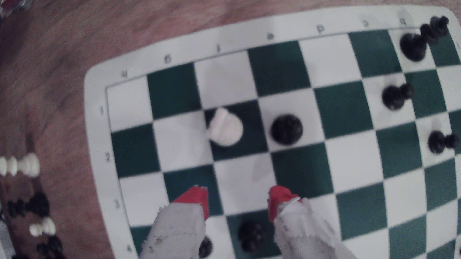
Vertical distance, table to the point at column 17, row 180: 0.0 cm
